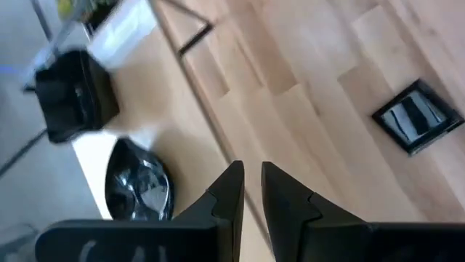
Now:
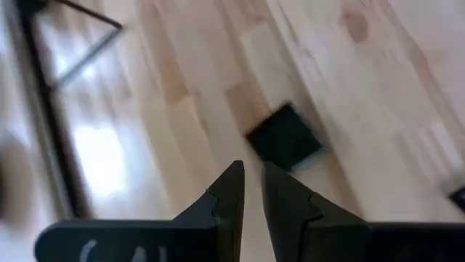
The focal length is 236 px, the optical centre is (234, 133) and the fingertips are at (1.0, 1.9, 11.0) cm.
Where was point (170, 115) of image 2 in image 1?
[277, 105]
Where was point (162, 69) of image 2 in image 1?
[263, 61]
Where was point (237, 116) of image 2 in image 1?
[353, 99]
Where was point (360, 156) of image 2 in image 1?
out of view
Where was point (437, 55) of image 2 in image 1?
out of view
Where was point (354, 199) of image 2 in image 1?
out of view
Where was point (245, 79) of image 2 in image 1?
[360, 63]
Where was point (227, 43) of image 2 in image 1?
[336, 29]
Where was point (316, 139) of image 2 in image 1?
[447, 114]
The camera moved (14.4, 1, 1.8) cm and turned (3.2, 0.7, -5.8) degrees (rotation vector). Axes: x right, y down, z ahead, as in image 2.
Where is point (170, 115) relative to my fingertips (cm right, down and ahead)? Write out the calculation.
Match in image 1: (277, 105)
Lens distortion: small
Corrected for the turn = (277, 105) rotated by (-3.2, -0.7, 5.8) degrees = (276, 123)
Shift in x = 276 - 170 = 106 px
Pixels from centre = 276 - 234 = 42 px
Depth = (focal length × move right - pixels from centre × move ahead) / shift = (236 × 14.4 - 42 × 1.8) / 106 = (3398.4 - 75.6) / 106 = 3322.8 / 106 = 31.3 cm
Right of the camera = (x - centre x) × depth / focal length = (170 - 234) × 31.3 / 236 = -8.5 cm
Down from the camera = (y - centre y) × depth / focal length = (115 - 133) × 31.3 / 236 = -2.4 cm
Offset = (right, down, depth) - fingertips = (-8.5, -2.4, 31.3) - (1.0, 1.9, 11.0) = (-9.5, -4.3, 20.3) cm
Between the fingers? no
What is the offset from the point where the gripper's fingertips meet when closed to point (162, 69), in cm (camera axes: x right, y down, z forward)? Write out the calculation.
Match in image 1: (263, 61)
Lens distortion: small
Corrected for the turn = (263, 61) rotated by (-3.2, -0.7, 5.8) degrees = (266, 78)
Shift in x = 266 - 162 = 104 px
Pixels from centre = 266 - 234 = 32 px
Depth = (focal length × move right - pixels from centre × move ahead) / shift = (236 × 14.4 - 32 × 1.8) / 104 = (3398.4 - 57.6) / 104 = 3340.8 / 104 = 32.1 cm
Right of the camera = (x - centre x) × depth / focal length = (162 - 234) × 32.1 / 236 = -9.8 cm
Down from the camera = (y - centre y) × depth / focal length = (69 - 133) × 32.1 / 236 = -8.7 cm
Offset = (right, down, depth) - fingertips = (-9.8, -8.7, 32.1) - (1.0, 1.9, 11.0) = (-10.8, -10.6, 21.1) cm
Between the fingers? no
